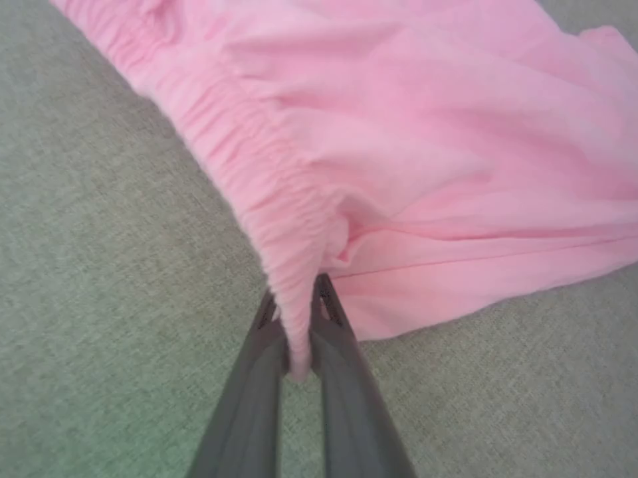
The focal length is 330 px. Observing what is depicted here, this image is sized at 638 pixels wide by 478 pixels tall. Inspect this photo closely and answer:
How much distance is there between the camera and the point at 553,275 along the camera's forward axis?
0.460 ft

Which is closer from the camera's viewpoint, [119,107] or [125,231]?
[125,231]

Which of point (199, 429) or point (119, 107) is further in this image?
point (119, 107)

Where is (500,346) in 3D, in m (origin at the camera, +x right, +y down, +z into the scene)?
(0.072, 0.043, 0.127)

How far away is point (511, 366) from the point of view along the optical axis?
126 millimetres

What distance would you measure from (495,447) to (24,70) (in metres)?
0.246

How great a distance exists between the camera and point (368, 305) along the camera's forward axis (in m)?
0.117

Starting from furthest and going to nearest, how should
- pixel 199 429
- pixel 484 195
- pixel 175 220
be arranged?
1. pixel 484 195
2. pixel 175 220
3. pixel 199 429

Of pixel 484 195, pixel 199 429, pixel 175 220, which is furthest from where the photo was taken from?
pixel 484 195

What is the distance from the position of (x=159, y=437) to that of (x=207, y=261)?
57mm

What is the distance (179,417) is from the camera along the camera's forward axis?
0.313ft

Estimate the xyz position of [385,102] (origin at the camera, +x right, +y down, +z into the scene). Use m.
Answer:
(0.028, -0.059, 0.142)

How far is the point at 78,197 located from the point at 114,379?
0.067m

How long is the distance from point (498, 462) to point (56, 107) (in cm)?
22.1

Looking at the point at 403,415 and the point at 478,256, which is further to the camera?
the point at 478,256

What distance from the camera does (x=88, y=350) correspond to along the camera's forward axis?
9.8 centimetres

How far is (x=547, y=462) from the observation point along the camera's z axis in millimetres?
117

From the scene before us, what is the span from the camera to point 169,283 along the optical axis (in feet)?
0.361

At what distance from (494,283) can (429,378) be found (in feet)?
0.156

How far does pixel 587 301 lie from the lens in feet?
0.479

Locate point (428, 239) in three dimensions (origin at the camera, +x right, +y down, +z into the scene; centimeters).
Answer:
(4.3, 0.0, 12.9)

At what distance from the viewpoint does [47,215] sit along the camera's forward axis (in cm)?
11.2

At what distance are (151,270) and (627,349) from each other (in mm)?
206
